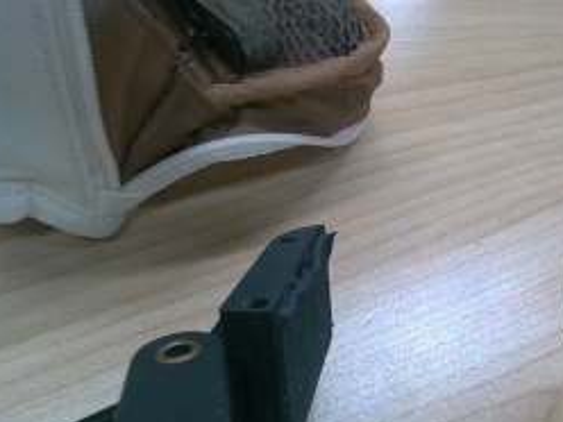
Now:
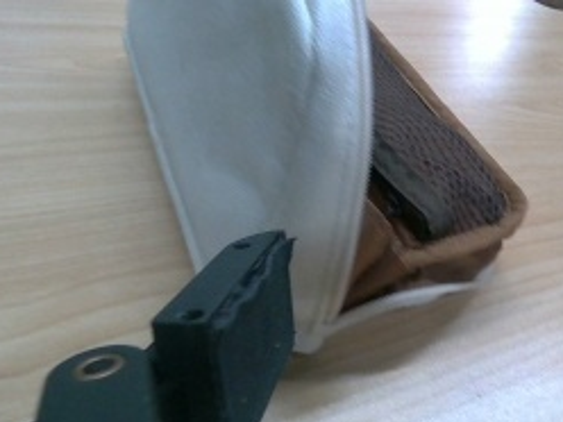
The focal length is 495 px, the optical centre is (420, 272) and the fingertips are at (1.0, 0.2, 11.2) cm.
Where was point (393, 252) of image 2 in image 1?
[186, 79]
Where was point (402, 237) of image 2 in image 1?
[214, 70]
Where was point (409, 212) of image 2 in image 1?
[216, 30]
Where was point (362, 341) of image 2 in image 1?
[185, 223]
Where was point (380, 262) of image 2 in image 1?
[168, 92]
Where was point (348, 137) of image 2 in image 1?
out of view
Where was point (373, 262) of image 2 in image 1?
[158, 93]
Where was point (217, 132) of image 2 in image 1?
out of view
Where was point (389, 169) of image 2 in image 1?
out of view
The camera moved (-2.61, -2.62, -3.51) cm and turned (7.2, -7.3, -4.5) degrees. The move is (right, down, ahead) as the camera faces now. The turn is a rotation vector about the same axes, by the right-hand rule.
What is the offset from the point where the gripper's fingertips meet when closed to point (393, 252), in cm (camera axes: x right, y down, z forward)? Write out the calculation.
Match in image 1: (186, 79)
Lens distortion: small
Without the rotation = (186, 79) rotated by (-7.2, 7.3, 4.5) degrees = (279, 141)
Parallax in x = 279 − 393 = -114 px
Pixels from centre = 279 − 420 = -141 px
Depth = (focal length × move right − pixels from centre × move ahead) / parallax = (495 × (-2.61) − (-141) × (-3.51)) / (-114) = (-1291.95 − 494.91) / (-114) = -1786.86 / (-114) = 15.7 cm
Right of the camera = (x − centre x) × depth / focal length = (393 − 420) × 15.7 / 495 = -0.9 cm
Down from the camera = (y − centre y) × depth / focal length = (252 − 272) × 15.7 / 495 = -0.6 cm
Offset = (right, down, depth) − fingertips = (-0.9, -0.6, 15.7) − (1.0, 0.2, 11.2) = (-1.9, -0.8, 4.5) cm
Between the fingers? no
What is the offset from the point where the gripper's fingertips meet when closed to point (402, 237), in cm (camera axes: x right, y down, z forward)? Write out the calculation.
Match in image 1: (214, 70)
Lens distortion: small
Without the rotation = (214, 70) rotated by (-7.2, 7.3, 4.5) degrees = (304, 134)
Parallax in y = 134 − 237 = -103 px
Pixels from centre = 134 − 272 = -138 px
Depth = (focal length × move down − pixels from centre × move ahead) / parallax = (495 × (-2.62) − (-138) × (-3.51)) / (-103) = (-1296.9 − 484.38) / (-103) = -1781.28 / (-103) = 17.3 cm
Right of the camera = (x − centre x) × depth / focal length = (402 − 420) × 17.3 / 495 = -0.6 cm
Down from the camera = (y − centre y) × depth / focal length = (237 − 272) × 17.3 / 495 = -1.2 cm
Offset = (right, down, depth) − fingertips = (-0.6, -1.2, 17.3) − (1.0, 0.2, 11.2) = (-1.6, -1.4, 6.1) cm
Between the fingers? no
